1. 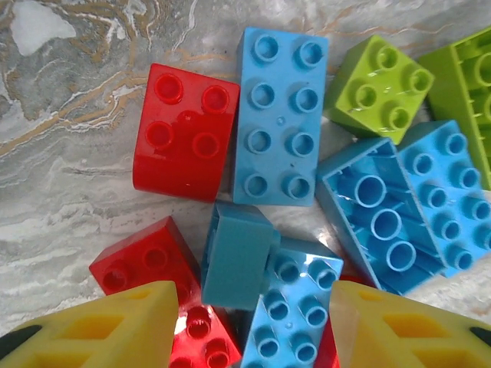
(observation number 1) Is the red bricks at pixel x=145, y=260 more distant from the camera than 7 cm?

Yes

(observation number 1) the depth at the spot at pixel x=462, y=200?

12.8 cm

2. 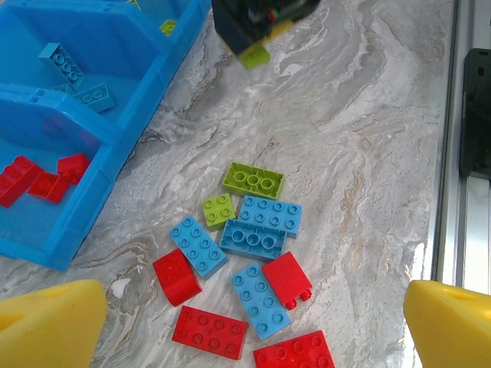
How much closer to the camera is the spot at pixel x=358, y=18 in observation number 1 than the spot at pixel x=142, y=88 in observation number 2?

25.2 cm

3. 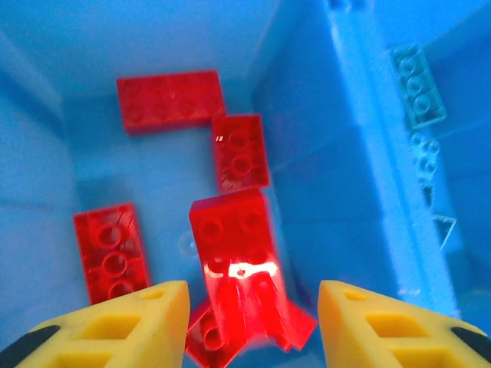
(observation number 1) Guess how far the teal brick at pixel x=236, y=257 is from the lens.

10.3 cm

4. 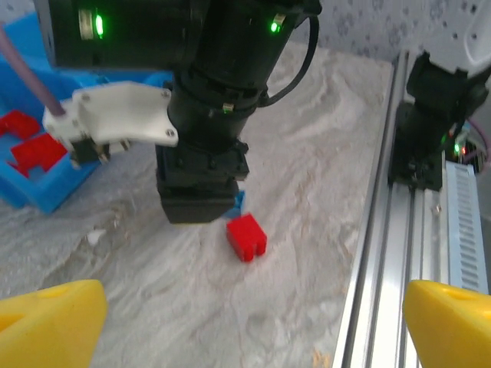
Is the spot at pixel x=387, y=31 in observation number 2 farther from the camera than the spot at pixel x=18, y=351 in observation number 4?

Yes

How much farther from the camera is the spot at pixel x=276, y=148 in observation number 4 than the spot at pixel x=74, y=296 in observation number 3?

31.1 cm

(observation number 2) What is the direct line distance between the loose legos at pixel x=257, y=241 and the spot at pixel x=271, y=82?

24.3 cm

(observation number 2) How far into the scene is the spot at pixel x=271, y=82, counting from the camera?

43.3 cm

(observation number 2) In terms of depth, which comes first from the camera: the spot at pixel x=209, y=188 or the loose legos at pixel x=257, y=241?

The loose legos at pixel x=257, y=241

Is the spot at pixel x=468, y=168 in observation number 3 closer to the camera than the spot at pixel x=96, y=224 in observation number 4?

Yes

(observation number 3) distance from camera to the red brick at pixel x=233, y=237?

13.9 cm

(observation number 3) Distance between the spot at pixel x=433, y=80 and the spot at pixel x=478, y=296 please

17.7 cm

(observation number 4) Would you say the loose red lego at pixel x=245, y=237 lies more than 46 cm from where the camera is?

No

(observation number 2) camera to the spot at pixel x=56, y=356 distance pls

7.3 cm

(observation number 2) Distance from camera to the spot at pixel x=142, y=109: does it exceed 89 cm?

No

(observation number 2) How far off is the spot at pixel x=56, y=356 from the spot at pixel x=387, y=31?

53.4 cm

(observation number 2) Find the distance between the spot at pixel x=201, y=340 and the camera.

26.7 cm

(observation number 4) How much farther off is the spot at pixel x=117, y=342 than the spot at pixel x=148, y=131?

8.4 cm

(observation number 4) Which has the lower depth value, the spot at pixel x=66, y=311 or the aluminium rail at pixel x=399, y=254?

The spot at pixel x=66, y=311

